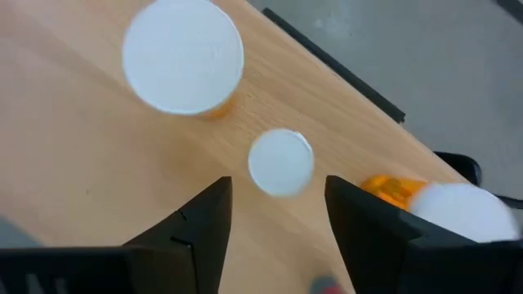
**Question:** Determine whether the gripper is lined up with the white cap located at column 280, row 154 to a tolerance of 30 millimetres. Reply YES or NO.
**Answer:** YES.

